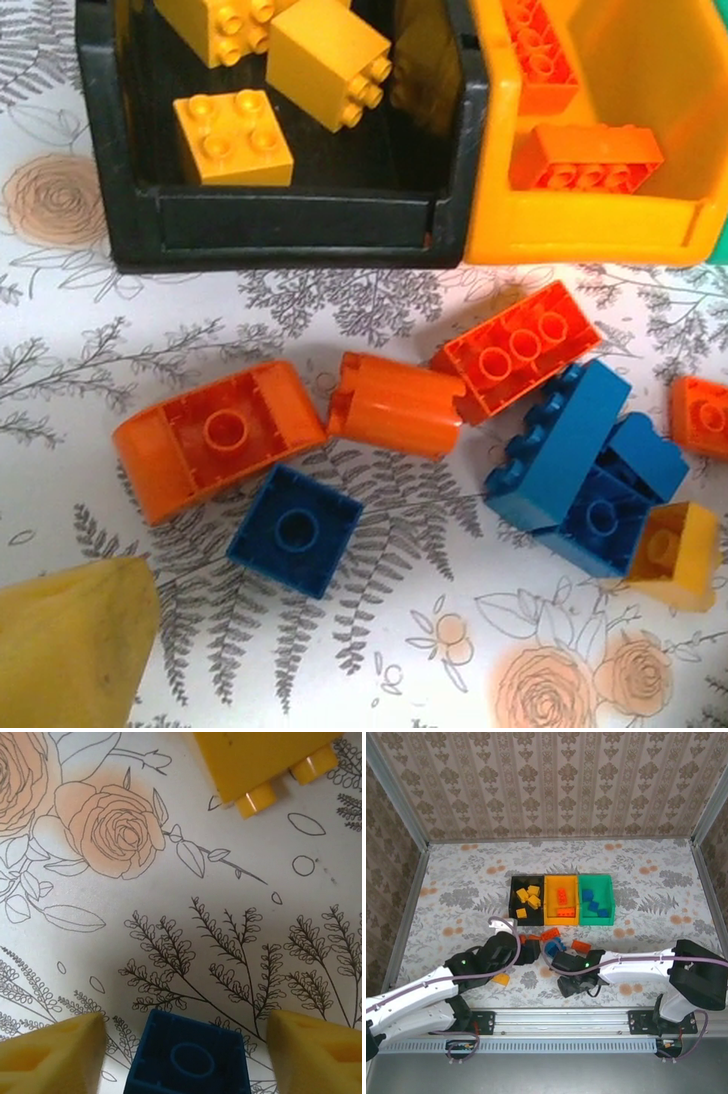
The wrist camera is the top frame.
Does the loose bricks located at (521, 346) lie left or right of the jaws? Confirmed: right.
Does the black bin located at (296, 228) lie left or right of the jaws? Confirmed: left.
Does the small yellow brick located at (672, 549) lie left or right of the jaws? Confirmed: right.
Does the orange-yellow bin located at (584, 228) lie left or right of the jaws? Confirmed: right.
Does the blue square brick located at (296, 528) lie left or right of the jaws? Confirmed: left.
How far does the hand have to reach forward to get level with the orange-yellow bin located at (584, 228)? 16.8 cm more.
